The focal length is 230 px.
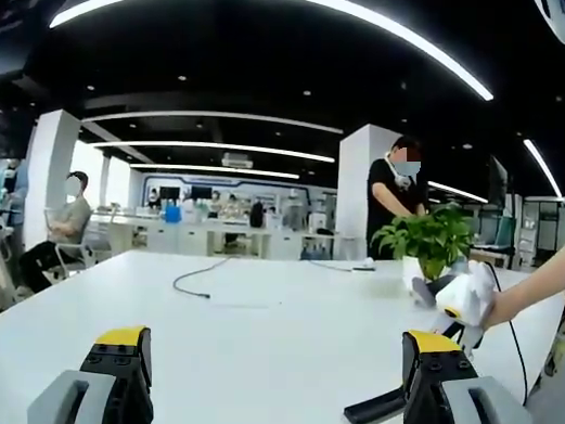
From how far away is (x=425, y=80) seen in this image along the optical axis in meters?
2.002

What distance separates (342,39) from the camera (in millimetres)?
1723

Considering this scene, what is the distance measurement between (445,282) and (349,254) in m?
2.639

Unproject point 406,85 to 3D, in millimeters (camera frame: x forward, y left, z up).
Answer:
(2206, -1513, 1567)

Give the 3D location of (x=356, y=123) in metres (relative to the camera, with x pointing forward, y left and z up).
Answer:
(3.403, -1.196, 1.449)

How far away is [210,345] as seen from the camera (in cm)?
35.2

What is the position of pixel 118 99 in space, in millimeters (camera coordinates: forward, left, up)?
(2569, 2530, 1776)

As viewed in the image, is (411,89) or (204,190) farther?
(204,190)

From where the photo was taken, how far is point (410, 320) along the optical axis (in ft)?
1.564

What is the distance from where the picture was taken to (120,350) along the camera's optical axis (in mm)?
66

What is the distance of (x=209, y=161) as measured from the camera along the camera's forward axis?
519.3 centimetres

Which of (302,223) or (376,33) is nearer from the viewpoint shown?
(376,33)

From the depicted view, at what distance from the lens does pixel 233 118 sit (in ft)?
12.400

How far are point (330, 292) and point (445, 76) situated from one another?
2.745 m

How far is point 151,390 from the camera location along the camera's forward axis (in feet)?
0.650

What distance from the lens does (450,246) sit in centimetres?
60.4

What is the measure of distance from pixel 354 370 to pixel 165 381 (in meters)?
0.295

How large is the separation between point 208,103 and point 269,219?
6.755ft

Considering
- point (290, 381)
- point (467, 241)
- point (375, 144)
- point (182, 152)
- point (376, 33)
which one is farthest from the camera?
point (182, 152)

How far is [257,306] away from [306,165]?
15.400 ft

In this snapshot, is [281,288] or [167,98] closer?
[281,288]

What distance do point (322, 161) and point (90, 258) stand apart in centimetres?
468.8

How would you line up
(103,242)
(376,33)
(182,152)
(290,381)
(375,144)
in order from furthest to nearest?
(182,152)
(375,144)
(103,242)
(376,33)
(290,381)
